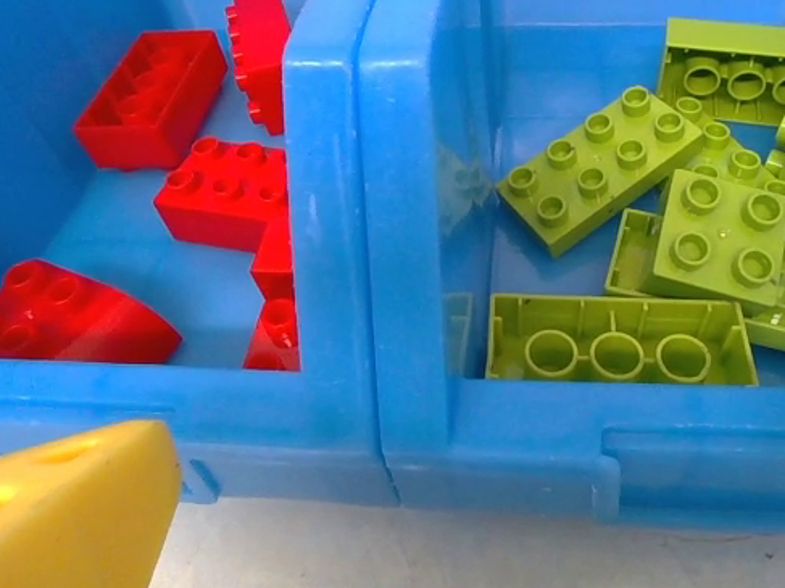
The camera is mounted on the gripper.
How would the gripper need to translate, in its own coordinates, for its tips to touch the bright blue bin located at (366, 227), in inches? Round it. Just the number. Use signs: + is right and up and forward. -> [-1, 1, 1]
